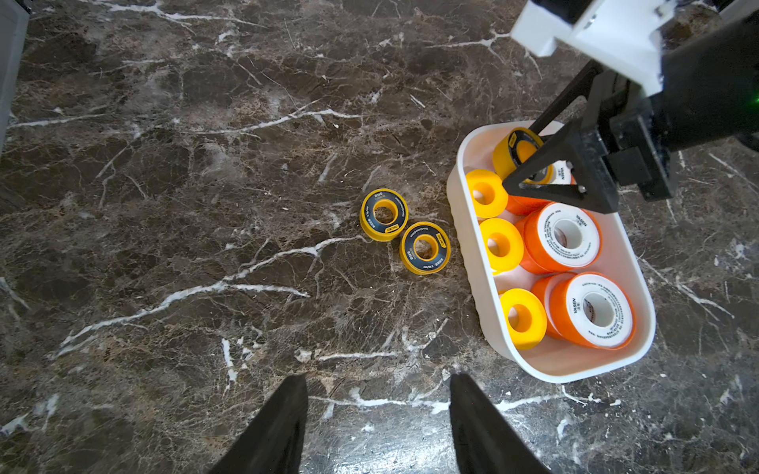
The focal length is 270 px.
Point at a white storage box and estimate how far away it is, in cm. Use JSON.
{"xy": [559, 362], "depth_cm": 26.4}
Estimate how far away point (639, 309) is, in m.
0.268
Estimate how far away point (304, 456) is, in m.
0.251
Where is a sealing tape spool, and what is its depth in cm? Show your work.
Location: (425, 232)
Opposite edges: (425, 222), (425, 274)
Span in pixels = 274 − 222 = 52 px
True span ≈ 5.6 cm
Depth = focal length × true span ÷ span in pixels = 270 × 5.6 ÷ 52 = 29.1 cm
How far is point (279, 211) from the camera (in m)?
0.306
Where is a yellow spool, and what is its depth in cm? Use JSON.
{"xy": [518, 298], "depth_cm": 28.6}
